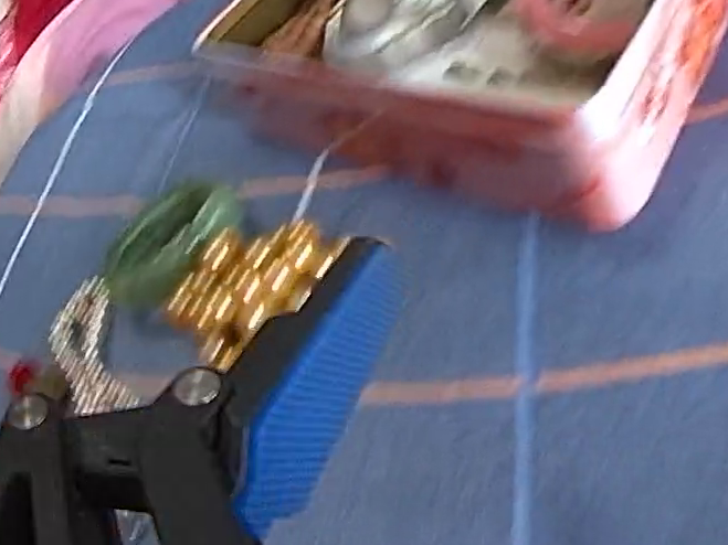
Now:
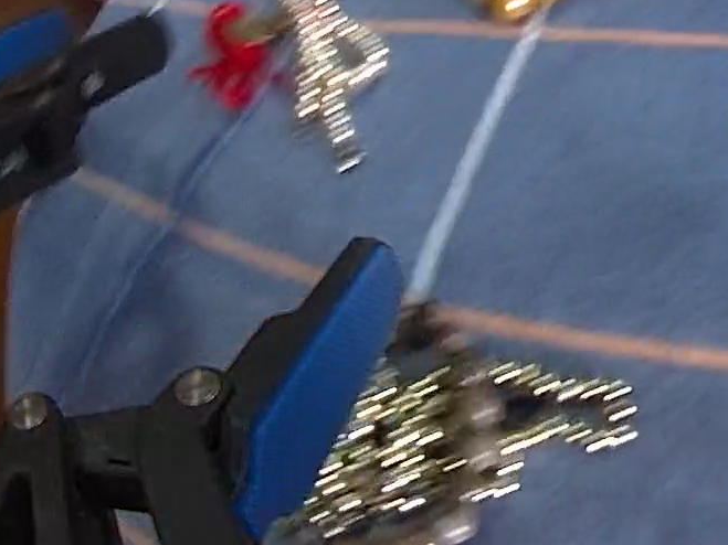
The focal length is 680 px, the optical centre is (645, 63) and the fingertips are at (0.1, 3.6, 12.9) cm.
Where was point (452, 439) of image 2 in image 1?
out of view
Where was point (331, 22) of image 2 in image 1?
[99, 388]
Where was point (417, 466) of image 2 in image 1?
out of view
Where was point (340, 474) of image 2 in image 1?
out of view
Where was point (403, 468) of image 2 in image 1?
out of view
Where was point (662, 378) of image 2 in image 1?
out of view
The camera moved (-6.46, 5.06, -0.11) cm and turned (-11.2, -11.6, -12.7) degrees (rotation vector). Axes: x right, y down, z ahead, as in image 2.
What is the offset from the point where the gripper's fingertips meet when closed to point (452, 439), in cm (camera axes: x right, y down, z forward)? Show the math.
In image 1: out of view, so can't triangulate
Depth ≈ 11.6 cm
Right of the camera ≈ -3.8 cm
Down from the camera ≈ 7.5 cm
From the fingertips = (right, down, depth) − fingertips = (-3.8, 7.5, 11.6) − (0.1, 3.6, 12.9) = (-3.9, 3.9, -1.3) cm
If I closed now, would that point be between the fingertips? no
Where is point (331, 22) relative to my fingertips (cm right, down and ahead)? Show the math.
In image 1: (99, 388)
Lens distortion: too large to triangulate
Depth ≈ 21.5 cm
Right of the camera ≈ -10.7 cm
Down from the camera ≈ -1.4 cm
From the fingertips = (right, down, depth) − fingertips = (-10.7, -1.4, 21.5) − (0.1, 3.6, 12.9) = (-10.8, -5.0, 8.6) cm
If I closed now, would that point be between the fingertips? no
